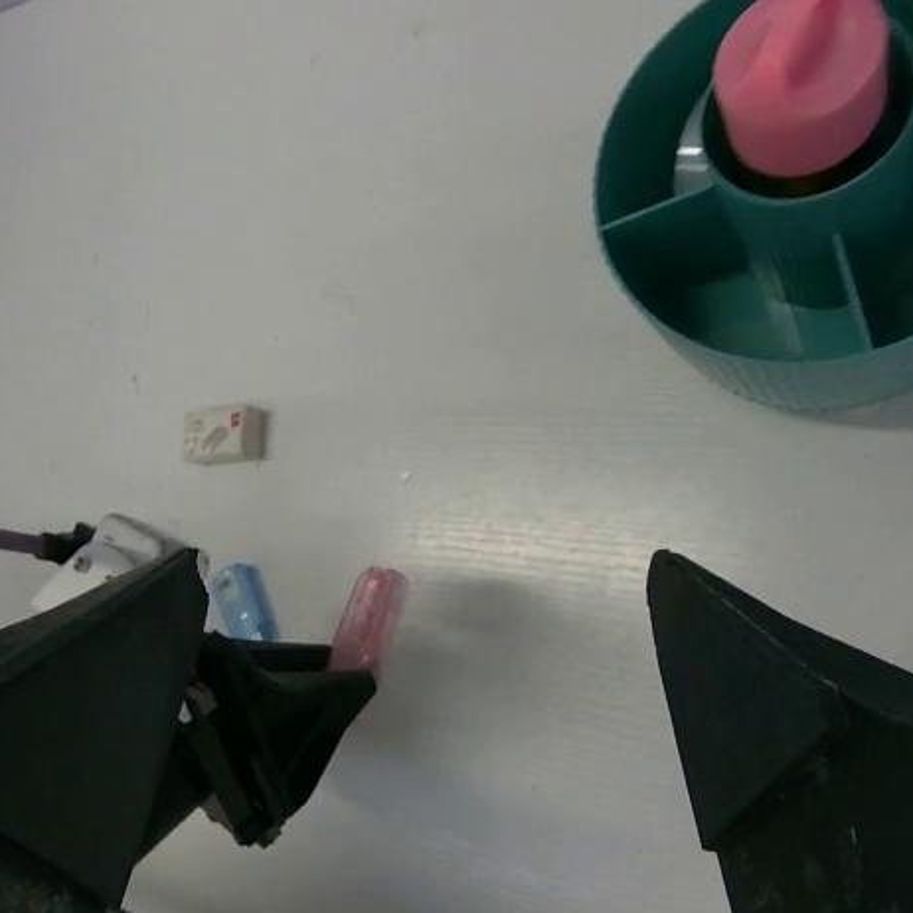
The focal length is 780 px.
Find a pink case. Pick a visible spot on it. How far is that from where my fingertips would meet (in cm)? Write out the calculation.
Where the fingertips would meet: pixel (423, 568), depth ≈ 14.9 cm
Pink case: pixel (803, 64), depth ≈ 19.3 cm
Ahead = object depth - fingertip depth = 19.3 - 14.9 = 4.4 cm
Right of the fingertips ≈ 9.4 cm
Down from the fingertips ≈ -12.1 cm
Distance = √(ahead² + right² + down²) = √(4.4² + 9.4² + (-12.1)²) = 15.9 cm
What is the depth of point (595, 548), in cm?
36.0
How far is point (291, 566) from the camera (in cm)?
44.7
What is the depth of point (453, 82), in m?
0.448
